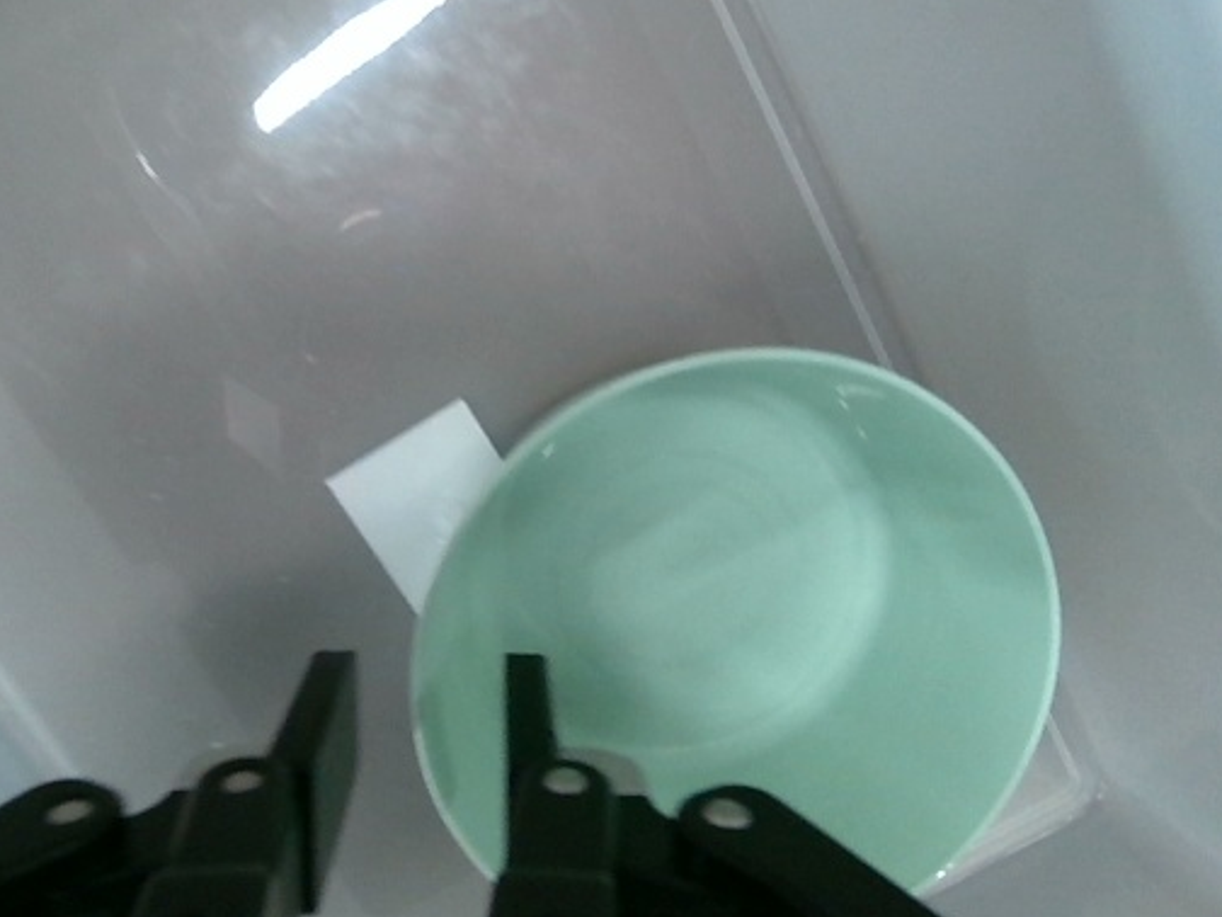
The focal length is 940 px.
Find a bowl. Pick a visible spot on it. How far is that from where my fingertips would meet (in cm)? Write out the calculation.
Where the fingertips would meet: pixel (428, 708), depth ≈ 16.4 cm
Bowl: pixel (779, 578), depth ≈ 21.0 cm
Forward = object depth − fingertip depth = 21.0 − 16.4 = 4.6 cm
Right of the fingertips ≈ 7.6 cm
Down from the fingertips ≈ -1.2 cm
Total distance = √(forward² + right² + down²) = √(4.6² + 7.6² + (-1.2)²) = 9.0 cm
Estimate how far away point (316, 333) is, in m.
0.198
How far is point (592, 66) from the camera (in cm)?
19.1
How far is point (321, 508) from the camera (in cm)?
20.4
